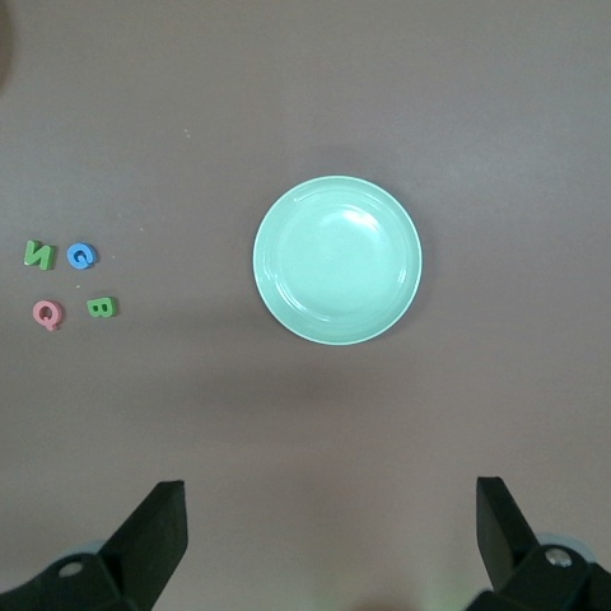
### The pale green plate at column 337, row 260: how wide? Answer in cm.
~19.9 cm

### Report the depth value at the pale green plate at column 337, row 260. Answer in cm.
~59.8 cm

